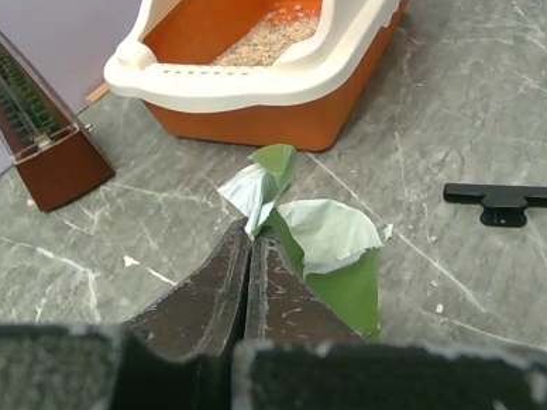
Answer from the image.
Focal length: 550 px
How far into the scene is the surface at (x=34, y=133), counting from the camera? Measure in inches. 23.5 inches
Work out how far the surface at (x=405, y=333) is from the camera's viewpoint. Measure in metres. 0.414 metres
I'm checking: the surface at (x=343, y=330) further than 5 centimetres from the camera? yep
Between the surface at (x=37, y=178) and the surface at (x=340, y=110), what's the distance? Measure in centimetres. 33.8 centimetres
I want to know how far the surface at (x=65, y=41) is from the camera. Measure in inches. 29.8 inches
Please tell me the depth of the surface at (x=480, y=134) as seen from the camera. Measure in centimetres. 53.4 centimetres
